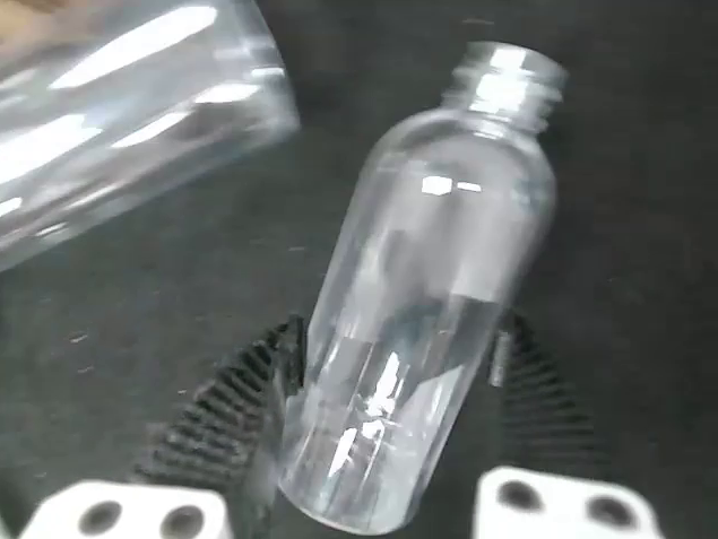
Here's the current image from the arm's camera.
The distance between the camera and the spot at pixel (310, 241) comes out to 14.8 cm.
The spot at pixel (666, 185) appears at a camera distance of 14.6 cm.
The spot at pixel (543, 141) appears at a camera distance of 14.1 cm.
